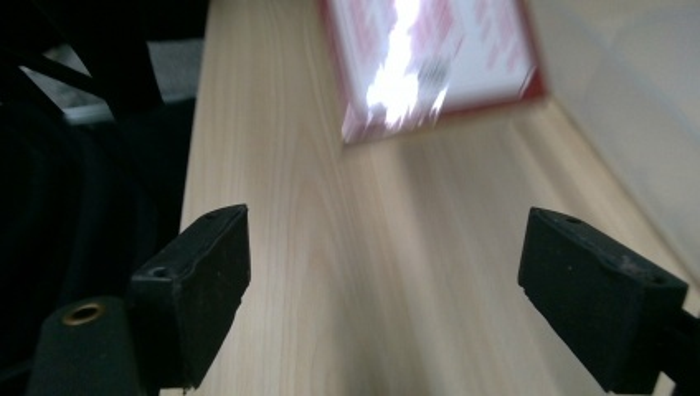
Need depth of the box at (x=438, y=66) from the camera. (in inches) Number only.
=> 5.7
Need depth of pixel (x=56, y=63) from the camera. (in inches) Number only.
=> 41.9
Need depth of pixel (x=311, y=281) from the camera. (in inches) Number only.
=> 6.5
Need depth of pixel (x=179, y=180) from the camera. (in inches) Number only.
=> 11.1
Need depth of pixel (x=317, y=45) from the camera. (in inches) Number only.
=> 10.7
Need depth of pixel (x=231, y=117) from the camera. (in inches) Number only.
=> 9.2
